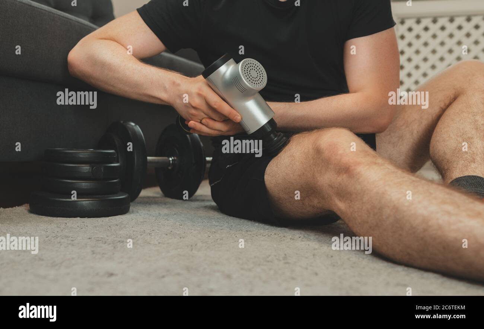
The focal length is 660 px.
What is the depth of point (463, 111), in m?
1.301
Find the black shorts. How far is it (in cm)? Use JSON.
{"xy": [249, 187], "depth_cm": 128.9}
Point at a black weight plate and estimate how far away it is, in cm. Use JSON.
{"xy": [79, 205], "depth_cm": 137.9}
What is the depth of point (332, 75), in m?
1.388
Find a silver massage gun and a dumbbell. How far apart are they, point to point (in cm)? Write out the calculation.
Silver massage gun: at (244, 98), depth ≈ 119.4 cm
Dumbbell: at (166, 162), depth ≈ 171.2 cm
Offset in the image plane ≈ 23.2 cm
Depth offset = 171.2 − 119.4 = 51.8 cm
Straight-line distance = √(offset in the image plane² + depth offset²) = √(23.2² + 51.8²) = 56.8 cm
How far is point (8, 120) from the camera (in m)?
1.376
